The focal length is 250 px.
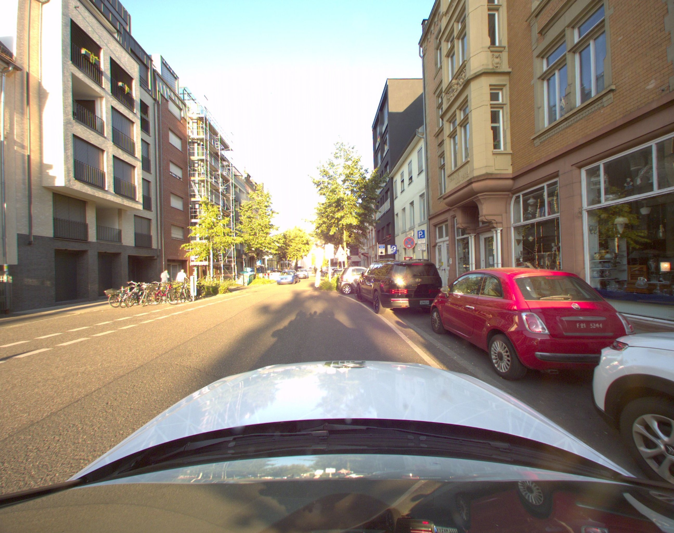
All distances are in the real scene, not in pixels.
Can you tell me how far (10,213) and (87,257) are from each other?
388 cm

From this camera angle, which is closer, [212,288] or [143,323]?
[143,323]

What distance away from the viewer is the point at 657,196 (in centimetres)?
521

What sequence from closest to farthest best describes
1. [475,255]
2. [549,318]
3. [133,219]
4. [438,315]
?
1. [549,318]
2. [438,315]
3. [475,255]
4. [133,219]

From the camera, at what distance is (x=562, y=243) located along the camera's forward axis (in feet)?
23.2

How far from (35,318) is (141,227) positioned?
10515 millimetres

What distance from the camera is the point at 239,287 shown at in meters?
23.2

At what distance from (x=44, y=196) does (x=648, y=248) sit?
2416 centimetres

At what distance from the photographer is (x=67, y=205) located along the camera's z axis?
13.4 metres

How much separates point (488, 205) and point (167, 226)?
2360 cm

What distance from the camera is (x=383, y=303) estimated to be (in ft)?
24.7

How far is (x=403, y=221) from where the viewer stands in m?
22.3

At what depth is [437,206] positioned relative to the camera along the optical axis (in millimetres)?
14955

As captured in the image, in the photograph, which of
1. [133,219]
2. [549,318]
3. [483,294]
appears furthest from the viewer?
[133,219]

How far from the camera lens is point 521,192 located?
868cm

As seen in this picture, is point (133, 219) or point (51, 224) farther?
point (133, 219)

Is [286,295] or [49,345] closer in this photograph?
[49,345]

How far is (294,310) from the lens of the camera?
895 centimetres

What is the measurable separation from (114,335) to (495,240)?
12121mm

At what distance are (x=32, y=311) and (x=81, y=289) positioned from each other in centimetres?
344

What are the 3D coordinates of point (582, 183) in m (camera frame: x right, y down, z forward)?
(6.31, -2.12, 6.61)

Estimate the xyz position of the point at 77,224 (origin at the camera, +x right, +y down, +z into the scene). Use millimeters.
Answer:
(-14401, -2162, 13767)

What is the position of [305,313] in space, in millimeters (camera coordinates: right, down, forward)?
(-1165, 1559, 8145)
